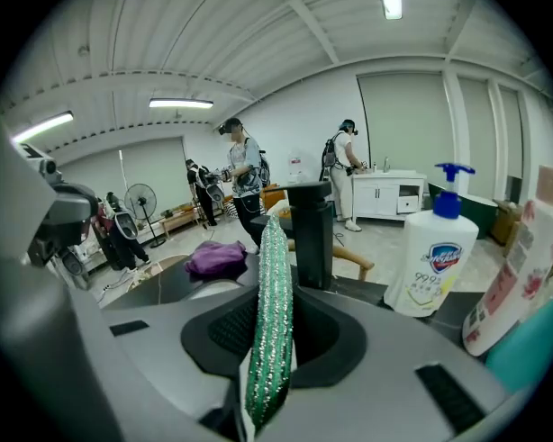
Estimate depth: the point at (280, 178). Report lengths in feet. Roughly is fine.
About 10ft
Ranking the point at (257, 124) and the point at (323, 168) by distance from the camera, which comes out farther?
The point at (257, 124)
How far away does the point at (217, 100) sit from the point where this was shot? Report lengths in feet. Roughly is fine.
About 7ft
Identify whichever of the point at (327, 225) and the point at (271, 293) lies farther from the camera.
The point at (327, 225)
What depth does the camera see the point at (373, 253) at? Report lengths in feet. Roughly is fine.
About 4ft
